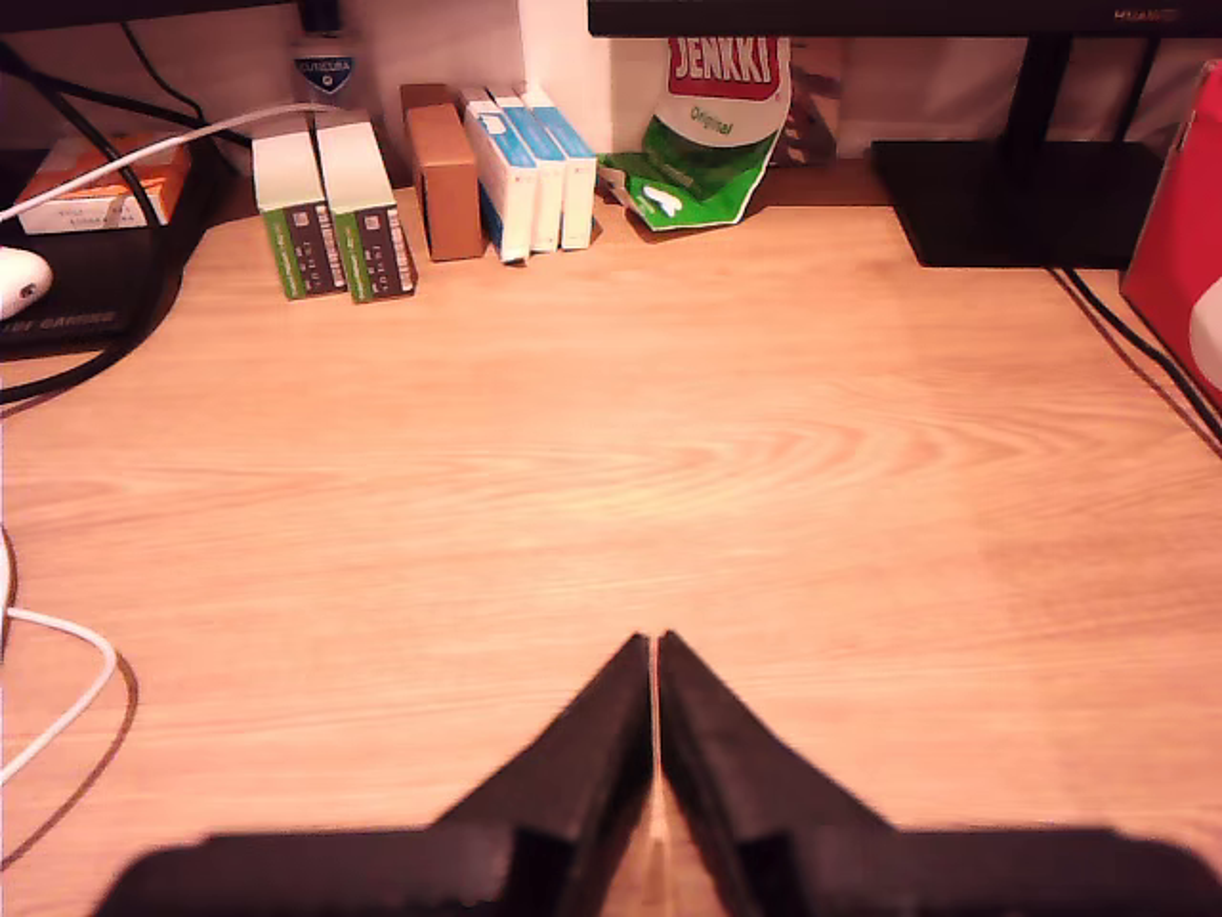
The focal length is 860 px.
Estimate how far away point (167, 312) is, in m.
0.447
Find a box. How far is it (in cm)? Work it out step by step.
Pixel: (443, 161)
Edge pixels: (414, 175), (474, 166)
Apparent size = √((474 − 414)² + (175 − 166)²) = 61 px
True size ≈ 3.4 cm
Depth = focal length × true size / apparent size = 860 × 3.4 / 61 = 47.9 cm
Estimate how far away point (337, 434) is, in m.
0.366
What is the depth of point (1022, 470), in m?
0.343
